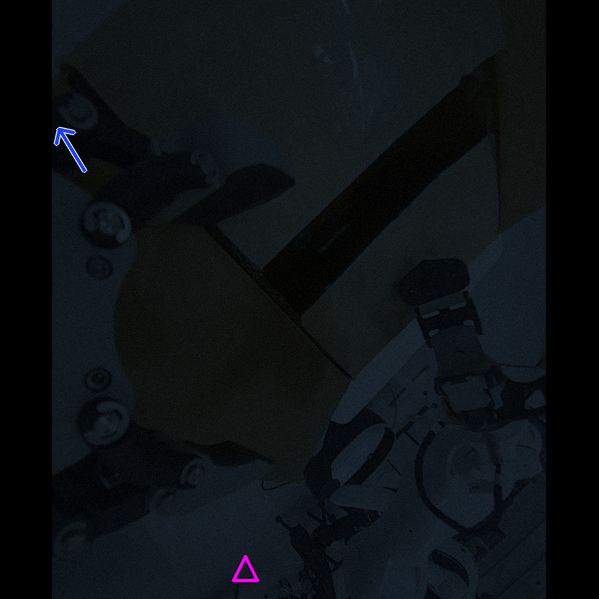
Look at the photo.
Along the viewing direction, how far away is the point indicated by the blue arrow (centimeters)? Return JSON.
{"answer_cm": 6.1}
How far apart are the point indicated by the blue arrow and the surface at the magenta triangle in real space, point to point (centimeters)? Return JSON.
{"answer_cm": 359.0}
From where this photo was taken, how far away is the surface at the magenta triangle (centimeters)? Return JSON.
{"answer_cm": 231.8}
